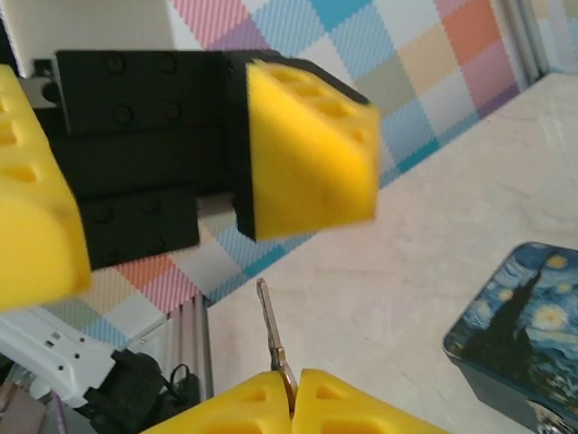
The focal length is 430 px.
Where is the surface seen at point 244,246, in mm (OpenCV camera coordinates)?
(-82, 56, 792)

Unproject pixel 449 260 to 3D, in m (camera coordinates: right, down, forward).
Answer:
(0.194, 0.052, 0.516)

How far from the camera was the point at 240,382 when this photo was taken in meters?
0.55

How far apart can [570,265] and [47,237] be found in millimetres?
371

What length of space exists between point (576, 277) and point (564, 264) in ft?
0.05

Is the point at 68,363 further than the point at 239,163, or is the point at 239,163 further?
the point at 68,363

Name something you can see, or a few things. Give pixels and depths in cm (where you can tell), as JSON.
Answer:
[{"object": "key", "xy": [273, 332]}, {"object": "starry-night tin", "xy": [562, 321], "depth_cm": 30.1}]

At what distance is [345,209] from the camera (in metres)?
0.11

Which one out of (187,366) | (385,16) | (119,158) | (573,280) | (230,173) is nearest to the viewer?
(119,158)

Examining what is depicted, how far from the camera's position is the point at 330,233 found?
71.1cm

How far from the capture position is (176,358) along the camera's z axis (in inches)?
26.65

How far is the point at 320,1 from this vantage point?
66.3 cm

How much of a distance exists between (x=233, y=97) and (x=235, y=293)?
614 mm

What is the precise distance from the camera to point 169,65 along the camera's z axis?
0.14m

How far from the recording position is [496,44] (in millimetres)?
754

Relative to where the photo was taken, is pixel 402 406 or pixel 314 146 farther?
pixel 402 406

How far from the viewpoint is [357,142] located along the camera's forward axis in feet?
0.33
